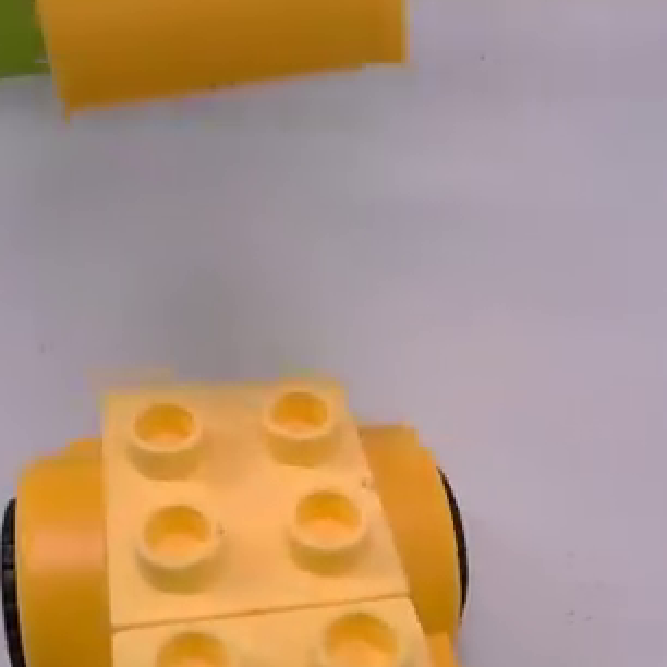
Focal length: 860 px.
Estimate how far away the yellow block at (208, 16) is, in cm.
7.8
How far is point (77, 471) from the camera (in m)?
0.113
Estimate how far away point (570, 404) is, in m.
0.170
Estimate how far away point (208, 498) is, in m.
0.101
